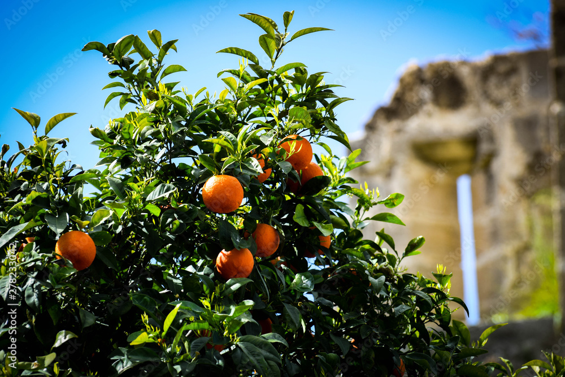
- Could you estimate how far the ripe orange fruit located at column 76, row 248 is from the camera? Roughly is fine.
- 5 feet.
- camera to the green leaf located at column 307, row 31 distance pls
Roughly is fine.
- 5 feet.
